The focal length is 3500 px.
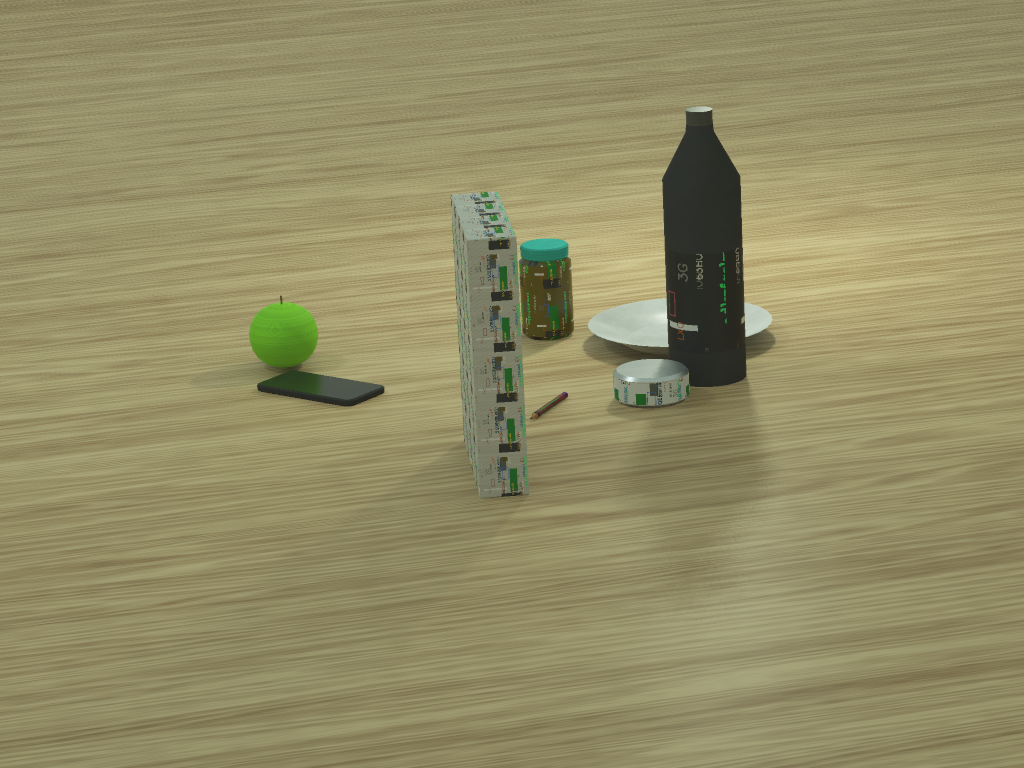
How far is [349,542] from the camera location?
11.475ft

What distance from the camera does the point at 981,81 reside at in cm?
550.3

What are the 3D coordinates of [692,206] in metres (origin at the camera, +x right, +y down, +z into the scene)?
(0.201, -0.198, 3.902)

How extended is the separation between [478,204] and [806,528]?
51.1cm

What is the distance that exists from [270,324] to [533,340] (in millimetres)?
323

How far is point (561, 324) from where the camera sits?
4171 millimetres

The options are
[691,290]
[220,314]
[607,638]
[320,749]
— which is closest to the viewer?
[320,749]

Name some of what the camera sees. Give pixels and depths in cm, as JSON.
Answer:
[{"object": "can", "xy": [651, 383], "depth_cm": 387.8}, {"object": "box", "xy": [490, 344], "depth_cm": 356.7}]

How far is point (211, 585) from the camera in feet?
11.134

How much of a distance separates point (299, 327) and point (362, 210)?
802 millimetres

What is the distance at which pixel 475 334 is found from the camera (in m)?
3.562

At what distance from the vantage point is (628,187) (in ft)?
16.150

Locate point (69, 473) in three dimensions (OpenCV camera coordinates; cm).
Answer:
(-47.6, 9.6, 376.3)

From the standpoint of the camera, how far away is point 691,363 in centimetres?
395.7

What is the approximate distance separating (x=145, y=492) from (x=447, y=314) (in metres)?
0.727

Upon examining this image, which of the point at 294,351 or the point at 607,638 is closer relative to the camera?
the point at 607,638

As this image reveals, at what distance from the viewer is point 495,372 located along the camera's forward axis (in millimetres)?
3576

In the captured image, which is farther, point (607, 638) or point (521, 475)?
point (521, 475)
